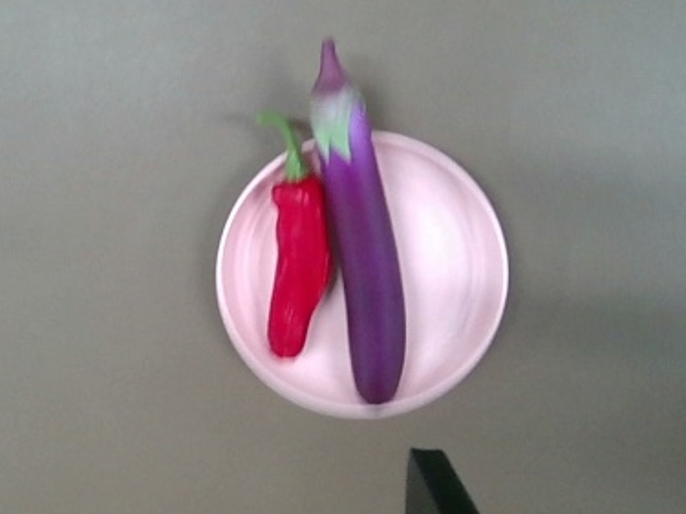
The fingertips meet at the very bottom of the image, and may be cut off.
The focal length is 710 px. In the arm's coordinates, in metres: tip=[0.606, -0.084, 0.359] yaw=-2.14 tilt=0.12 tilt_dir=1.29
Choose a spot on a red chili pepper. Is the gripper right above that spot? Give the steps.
Red chili pepper: pixel (300, 231)
Spot straight below the gripper: (285, 254)
Gap right in the picture ≈ 0.011 m
Gap up in the picture ≈ 0.016 m
Picture right, in the arm's axes = (cos(yaw), sin(yaw)) = (cos(-2.14), sin(-2.14)) = (-0.539, -0.842)
Picture up, in the arm's axes = (-sin(yaw), cos(yaw)) = (0.842, -0.539)
Move = gap right * picture right + gap up * picture up = 0.011 * (-0.539, -0.842) + 0.016 * (0.842, -0.539) = (0.008, -0.018) m
Goal = tip + move = (0.606, -0.084) + (0.008, -0.018) = (0.614, -0.102) m
Length of the move = sqrt(0.008^2 + (-0.018)^2) = 0.01970 m
Lined up (within 0.02 m)? 0.01970 < 0.02, so yes
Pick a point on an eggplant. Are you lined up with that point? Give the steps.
Eggplant: pixel (357, 205)
Spot straight below the gripper: (285, 254)
Gap right in the picture ≈ 0.048 m
Gap up in the picture ≈ 0.035 m
Picture right, in the arm's axes = (cos(yaw), sin(yaw)) = (cos(-2.14), sin(-2.14)) = (-0.539, -0.842)
Picture up, in the arm's axes = (-sin(yaw), cos(yaw)) = (0.842, -0.539)
Move = gap right * picture right + gap up * picture up = 0.048 * (-0.539, -0.842) + 0.035 * (0.842, -0.539) = (0.004, -0.059) m
Goal = tip + move = (0.606, -0.084) + (0.004, -0.059) = (0.610, -0.143) m
Length of the move = sqrt(0.004^2 + (-0.059)^2) = 0.059 m
Lined up (within 0.02 m)? 0.059 >= 0.02, so no
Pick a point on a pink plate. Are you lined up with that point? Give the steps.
Pink plate: pixel (450, 246)
Spot straight below the gripper: (285, 254)
Gap right in the picture ≈ 0.114 m
Gap up in the picture ≈ 0.002 m
Picture right, in the arm's axes = (cos(yaw), sin(yaw)) = (cos(-2.14), sin(-2.14)) = (-0.539, -0.842)
Picture up, in the arm's axes = (-sin(yaw), cos(yaw)) = (0.842, -0.539)
Move = gap right * picture right + gap up * picture up = 0.114 * (-0.539, -0.842) + 0.002 * (0.842, -0.539) = (-0.060, -0.097) m
Goal = tip + move = (0.606, -0.084) + (-0.060, -0.097) = (0.546, -0.181) m
Length of the move = sqrt((-0.060)^2 + (-0.097)^2) = 0.114 m
Lined up (within 0.02 m)? 0.114 >= 0.02, so no
